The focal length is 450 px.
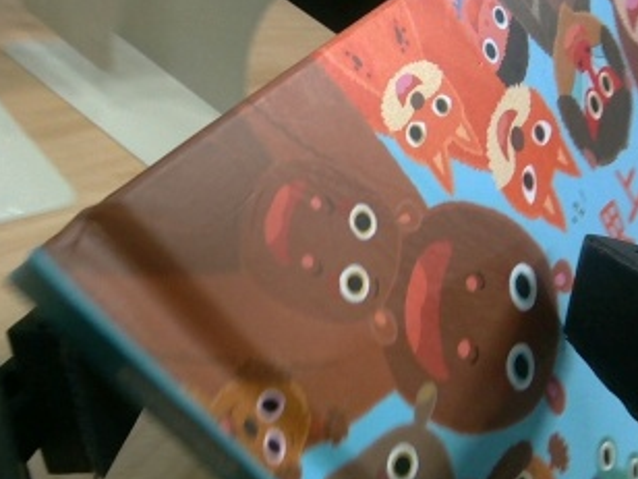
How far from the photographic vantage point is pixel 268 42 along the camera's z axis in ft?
1.476

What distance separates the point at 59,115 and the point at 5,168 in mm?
54

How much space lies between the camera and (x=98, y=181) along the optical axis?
22.1cm

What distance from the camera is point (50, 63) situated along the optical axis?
0.272 m

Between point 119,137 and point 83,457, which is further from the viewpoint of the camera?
point 119,137

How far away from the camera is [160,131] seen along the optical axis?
0.883ft

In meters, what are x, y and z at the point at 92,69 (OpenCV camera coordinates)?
(-0.143, -0.107, 0.285)

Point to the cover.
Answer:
(475, 200)

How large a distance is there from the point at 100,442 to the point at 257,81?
350 millimetres

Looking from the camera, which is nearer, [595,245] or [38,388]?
[38,388]

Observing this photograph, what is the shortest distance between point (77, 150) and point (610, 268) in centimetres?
23.7

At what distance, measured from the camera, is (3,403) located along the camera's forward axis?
0.182ft

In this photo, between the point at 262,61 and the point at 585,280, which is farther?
the point at 262,61

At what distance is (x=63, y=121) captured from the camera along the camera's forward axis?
0.241 m

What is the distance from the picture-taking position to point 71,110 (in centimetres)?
25.0

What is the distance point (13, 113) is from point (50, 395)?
223mm

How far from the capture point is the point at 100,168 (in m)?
0.228

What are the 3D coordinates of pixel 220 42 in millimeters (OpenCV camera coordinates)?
(-63, -126, 289)
